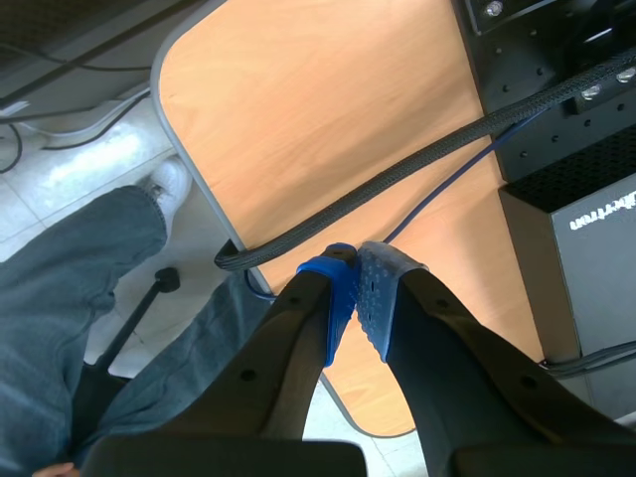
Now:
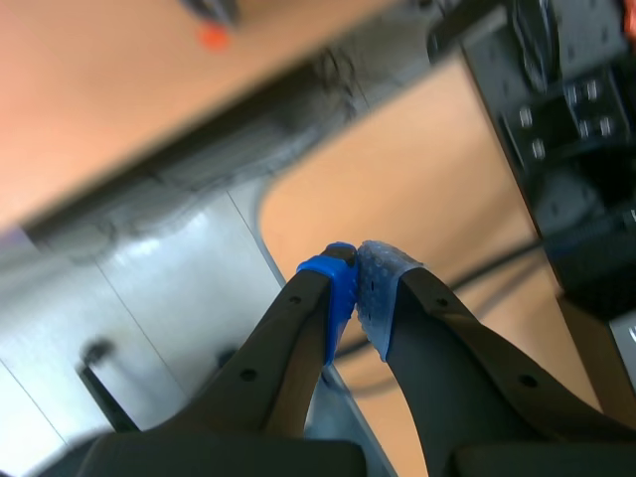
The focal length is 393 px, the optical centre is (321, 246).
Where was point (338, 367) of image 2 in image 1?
[264, 267]
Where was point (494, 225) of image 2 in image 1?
[438, 104]
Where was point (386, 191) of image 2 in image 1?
[314, 57]
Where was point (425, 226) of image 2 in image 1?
[361, 103]
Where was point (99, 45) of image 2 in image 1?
out of view
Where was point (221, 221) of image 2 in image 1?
[149, 130]
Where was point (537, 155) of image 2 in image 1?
[492, 12]
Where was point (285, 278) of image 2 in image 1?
[197, 165]
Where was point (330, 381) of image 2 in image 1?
[256, 283]
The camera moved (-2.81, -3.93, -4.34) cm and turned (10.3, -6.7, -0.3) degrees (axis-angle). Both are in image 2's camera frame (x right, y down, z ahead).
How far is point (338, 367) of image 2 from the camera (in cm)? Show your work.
Same point in image 1: (264, 267)
Lens distortion: small
Corrected for the turn = (264, 267) rotated by (-10.3, 6.7, 0.3) degrees = (309, 339)
Parallax in x = 309 - 338 = -29 px
Pixels from centre = 309 - 321 = -12 px
Depth = (focal length * move right - pixels from centre * move ahead) / parallax = (393 * (-2.81) - (-12) * (-4.34)) / (-29) = (-1104.33 - 52.08) / (-29) = -1156.41 / (-29) = 39.9 cm
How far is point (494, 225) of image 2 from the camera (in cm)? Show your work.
Same point in image 1: (438, 104)
Lens distortion: small
Corrected for the turn = (438, 104) rotated by (-10.3, 6.7, 0.3) degrees = (484, 176)
Parallax in y = 176 - 225 = -49 px
Pixels from centre = 176 - 246 = -70 px
Depth = (focal length * move down - pixels from centre * move ahead) / parallax = (393 * (-3.93) - (-70) * (-4.34)) / (-49) = (-1544.49 - 303.8) / (-49) = -1848.29 / (-49) = 37.7 cm
